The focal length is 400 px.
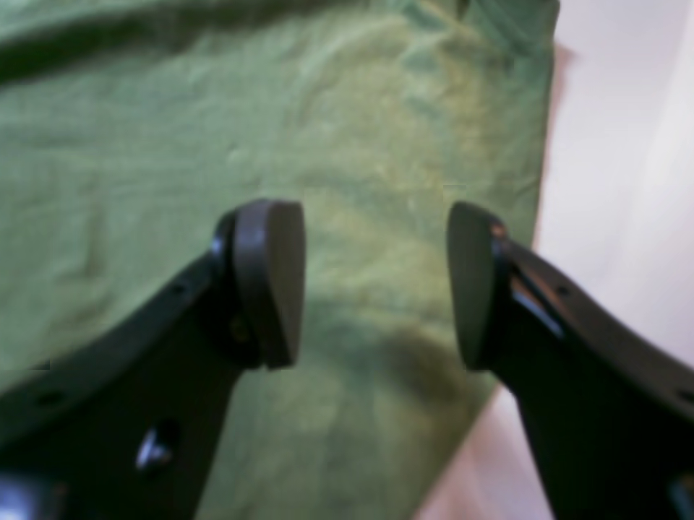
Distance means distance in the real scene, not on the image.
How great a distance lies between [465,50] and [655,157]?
0.11 meters

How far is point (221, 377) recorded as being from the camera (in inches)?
3.52

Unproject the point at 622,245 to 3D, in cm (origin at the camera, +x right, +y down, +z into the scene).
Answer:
(13.3, -0.7, 18.1)

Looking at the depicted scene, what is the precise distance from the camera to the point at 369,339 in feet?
0.56

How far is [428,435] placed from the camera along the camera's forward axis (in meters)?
0.16

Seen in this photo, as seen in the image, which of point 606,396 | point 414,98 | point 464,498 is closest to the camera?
point 606,396

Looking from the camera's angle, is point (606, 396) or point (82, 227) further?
point (82, 227)

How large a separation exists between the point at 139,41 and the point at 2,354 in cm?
15.4

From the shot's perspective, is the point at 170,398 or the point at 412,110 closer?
the point at 170,398

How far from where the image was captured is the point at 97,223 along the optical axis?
166 mm

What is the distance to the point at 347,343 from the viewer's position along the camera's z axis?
0.556 feet

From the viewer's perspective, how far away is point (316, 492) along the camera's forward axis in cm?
15.4

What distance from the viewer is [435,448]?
0.16m

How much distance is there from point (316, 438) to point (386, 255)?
0.267 feet

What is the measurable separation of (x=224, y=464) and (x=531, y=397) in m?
0.13

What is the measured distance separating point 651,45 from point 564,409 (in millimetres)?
242

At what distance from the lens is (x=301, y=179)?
178mm

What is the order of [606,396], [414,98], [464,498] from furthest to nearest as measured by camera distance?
[414,98], [464,498], [606,396]

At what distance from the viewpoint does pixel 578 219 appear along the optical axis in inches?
7.24

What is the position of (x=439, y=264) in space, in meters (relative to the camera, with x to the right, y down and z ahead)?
(0.042, 0.002, 0.178)

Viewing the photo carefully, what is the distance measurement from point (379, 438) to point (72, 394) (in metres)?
0.12

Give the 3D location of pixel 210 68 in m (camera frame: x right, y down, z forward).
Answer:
(-0.067, -0.096, 0.202)

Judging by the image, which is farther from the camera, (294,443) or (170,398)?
(294,443)
